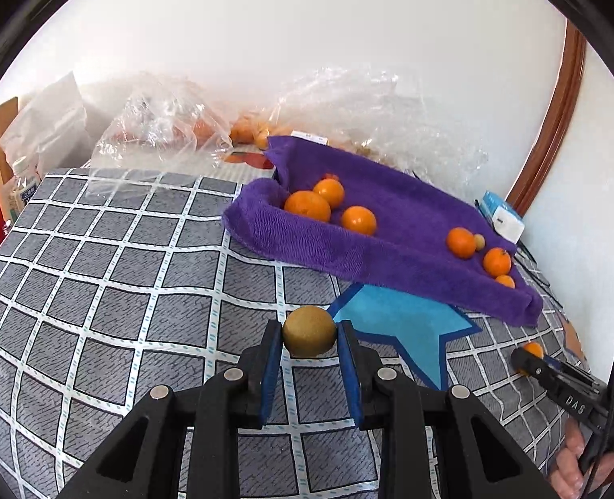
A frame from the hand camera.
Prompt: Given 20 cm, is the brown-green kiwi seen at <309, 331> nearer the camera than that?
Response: yes

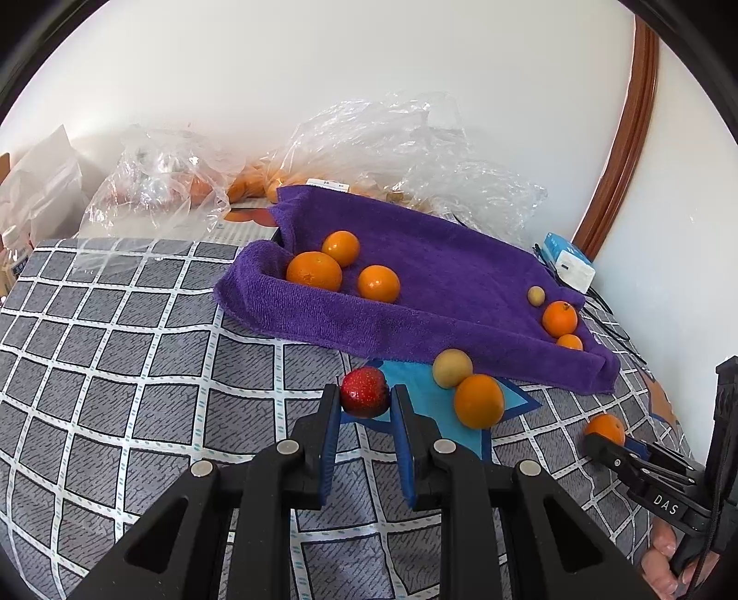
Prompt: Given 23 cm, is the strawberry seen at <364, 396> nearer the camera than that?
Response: yes

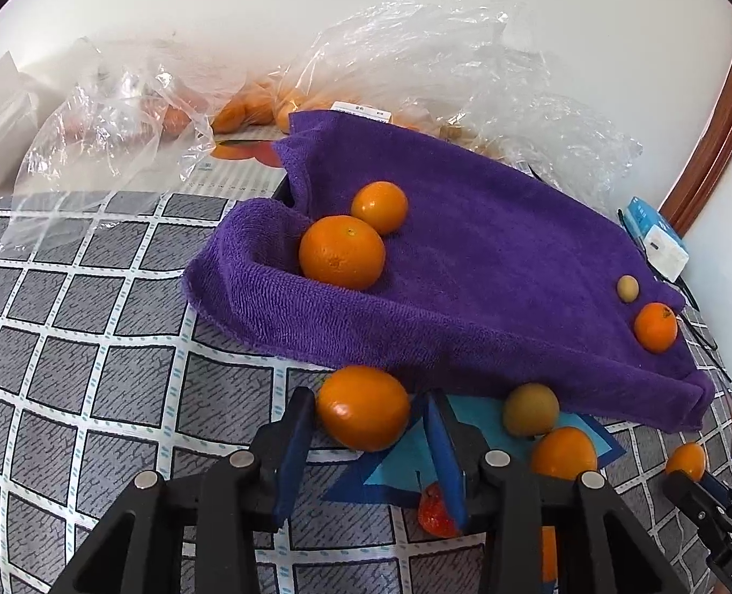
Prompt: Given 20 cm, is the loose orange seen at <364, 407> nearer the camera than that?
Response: yes

